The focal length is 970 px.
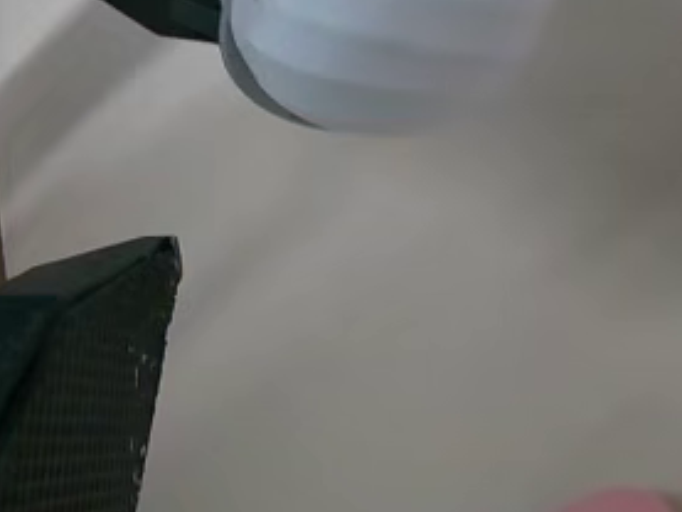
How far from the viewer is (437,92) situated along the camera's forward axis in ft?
0.439

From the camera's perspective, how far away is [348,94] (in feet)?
0.442

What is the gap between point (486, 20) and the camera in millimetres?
127

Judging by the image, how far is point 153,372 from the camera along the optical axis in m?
0.097

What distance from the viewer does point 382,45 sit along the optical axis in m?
0.128

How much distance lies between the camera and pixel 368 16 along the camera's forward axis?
12.6cm

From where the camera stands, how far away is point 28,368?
0.067m

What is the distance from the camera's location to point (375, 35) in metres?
0.127

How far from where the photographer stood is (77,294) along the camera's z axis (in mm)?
75
